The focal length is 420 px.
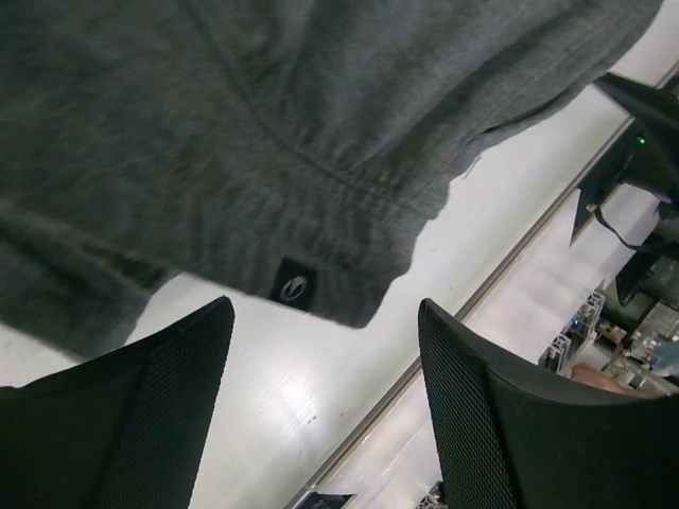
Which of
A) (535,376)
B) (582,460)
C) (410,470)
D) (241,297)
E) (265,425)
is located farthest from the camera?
(410,470)

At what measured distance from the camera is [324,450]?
1.214 feet

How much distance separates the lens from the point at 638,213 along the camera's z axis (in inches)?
27.79

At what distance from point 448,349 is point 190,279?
119 mm

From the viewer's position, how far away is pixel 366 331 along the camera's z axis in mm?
309

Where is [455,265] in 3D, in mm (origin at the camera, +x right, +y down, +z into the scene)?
(98, 6, 351)

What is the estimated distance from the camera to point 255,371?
24.5 centimetres

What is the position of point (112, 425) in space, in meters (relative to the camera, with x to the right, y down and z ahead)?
(-0.039, 0.029, 0.071)

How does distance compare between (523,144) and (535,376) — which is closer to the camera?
(535,376)

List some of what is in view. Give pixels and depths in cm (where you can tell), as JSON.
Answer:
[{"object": "small black label", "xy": [293, 285]}, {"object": "shorts", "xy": [264, 138]}, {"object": "metal rail", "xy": [509, 265], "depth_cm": 42.7}]

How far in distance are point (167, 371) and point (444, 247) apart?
26.0 cm

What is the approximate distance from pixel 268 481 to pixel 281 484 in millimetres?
23

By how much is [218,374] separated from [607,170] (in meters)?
0.49

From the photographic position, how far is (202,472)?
0.26 m

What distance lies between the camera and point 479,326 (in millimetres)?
454

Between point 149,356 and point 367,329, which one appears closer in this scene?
point 149,356

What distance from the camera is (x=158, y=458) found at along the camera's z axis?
0.09m

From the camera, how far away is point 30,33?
102 millimetres
